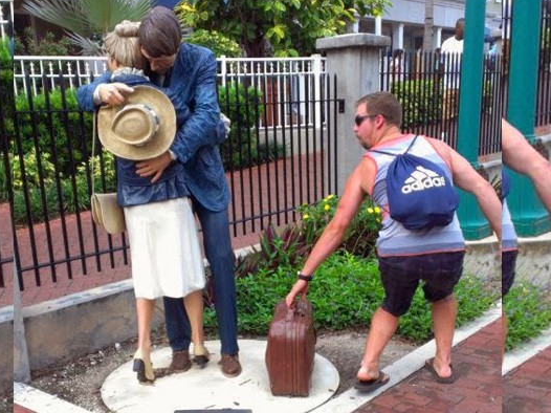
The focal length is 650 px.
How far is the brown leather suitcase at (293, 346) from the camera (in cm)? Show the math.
Opposite edges: (301, 297), (290, 397)
Physical span ≈ 35.0 cm
Span in the image = √((301 - 290)² + (397 - 297)²) = 101 px
Distance from the camera = focal length × physical span / span in the image = 650 × 35.0 / 101 = 225.2 cm
